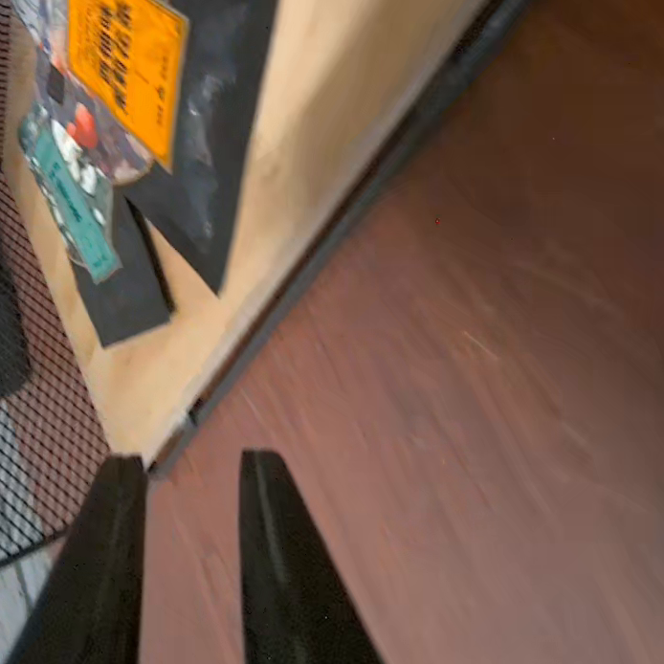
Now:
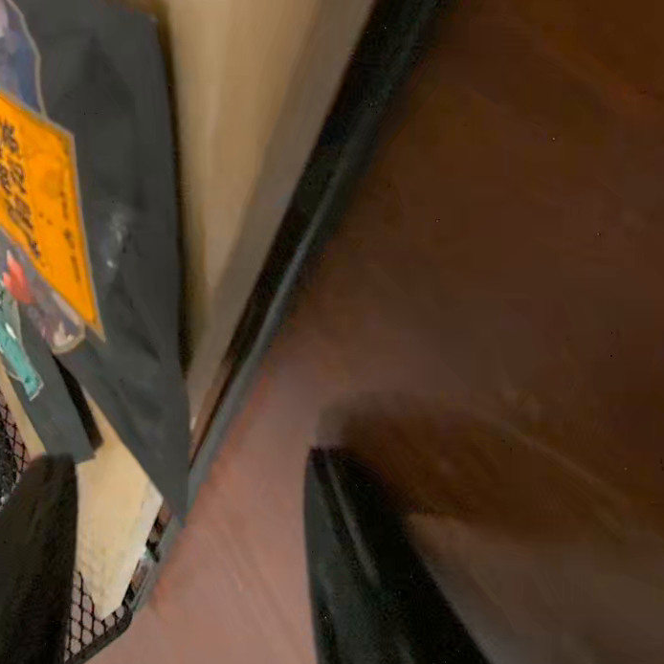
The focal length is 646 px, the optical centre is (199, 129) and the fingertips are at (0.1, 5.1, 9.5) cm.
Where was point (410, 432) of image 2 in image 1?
[467, 292]
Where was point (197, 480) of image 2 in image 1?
[253, 351]
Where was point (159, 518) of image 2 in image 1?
[208, 385]
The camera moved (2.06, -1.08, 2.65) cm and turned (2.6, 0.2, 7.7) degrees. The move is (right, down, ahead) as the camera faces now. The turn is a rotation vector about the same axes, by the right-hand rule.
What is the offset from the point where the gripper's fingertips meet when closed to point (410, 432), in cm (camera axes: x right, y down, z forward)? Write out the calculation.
Match in image 1: (467, 292)
Lens distortion: small
With the camera's turn undone = (467, 292) rotated by (-2.6, -0.2, -7.7) degrees = (489, 285)
Shift in y = 285 - 432 = -147 px
Pixels from centre = 285 - 129 = 156 px
Depth = (focal length * move down - pixels from centre * move ahead) / shift = (646 * (-1.08) - 156 * 2.65) / (-147) = (-697.68 - 413.4) / (-147) = -1111.08 / (-147) = 7.6 cm
Right of the camera: about 2.5 cm
Down from the camera: about 3.3 cm
Offset = (right, down, depth) - fingertips = (2.5, 3.3, 7.6) - (0.1, 5.1, 9.5) = (2.4, -1.8, -1.9) cm
Is that point where the fingertips would close? no
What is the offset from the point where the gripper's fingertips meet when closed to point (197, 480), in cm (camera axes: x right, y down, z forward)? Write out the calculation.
Match in image 1: (253, 351)
Lens distortion: small
With the camera's turn undone = (253, 351) rotated by (-2.6, -0.2, -7.7) degrees = (283, 375)
Shift in y = 375 - 480 = -105 px
Pixels from centre = 375 - 129 = 246 px
Depth = (focal length * move down - pixels from centre * move ahead) / shift = (646 * (-1.08) - 246 * 2.65) / (-105) = (-697.68 - 651.9) / (-105) = -1349.58 / (-105) = 12.9 cm
Right of the camera: about 0.0 cm
Down from the camera: about 6.6 cm
Offset = (right, down, depth) - fingertips = (0.0, 6.6, 12.9) - (0.1, 5.1, 9.5) = (-0.1, 1.5, 3.4) cm
Is that point where the fingertips would close? no
